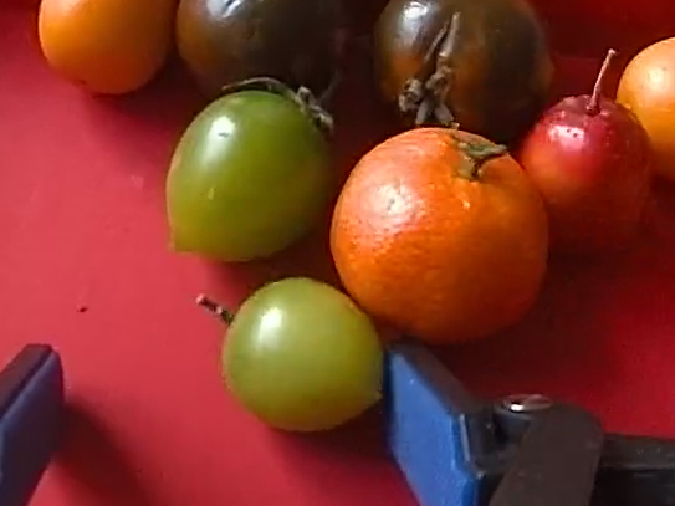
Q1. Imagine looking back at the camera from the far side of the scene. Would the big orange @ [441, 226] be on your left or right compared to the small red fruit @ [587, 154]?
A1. right

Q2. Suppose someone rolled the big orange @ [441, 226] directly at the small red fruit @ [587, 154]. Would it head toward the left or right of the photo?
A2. right

